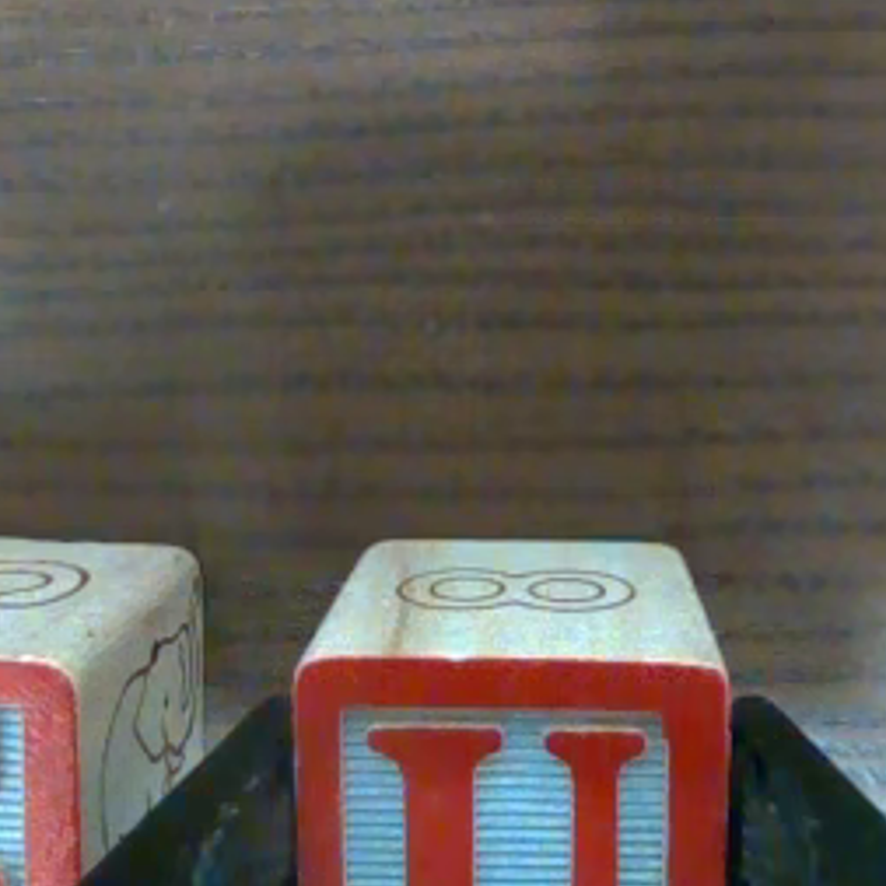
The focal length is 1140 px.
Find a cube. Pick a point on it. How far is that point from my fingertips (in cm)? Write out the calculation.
Where the fingertips would meet: at (489, 765), depth: about 9.5 cm
Cube: at (513, 677), depth: about 7.8 cm
Forward = object depth - fingertip depth = 7.8 - 9.5 = -1.7 cm
Right of the fingertips: about 0.2 cm
Down from the fingertips: about -1.2 cm
Distance = sqrt(forward^2 + right^2 + down^2) = sqrt((-1.7)^2 + 0.2^2 + (-1.2)^2) = 2.1 cm
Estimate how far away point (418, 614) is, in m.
0.09
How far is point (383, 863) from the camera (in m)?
0.08
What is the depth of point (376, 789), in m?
0.08
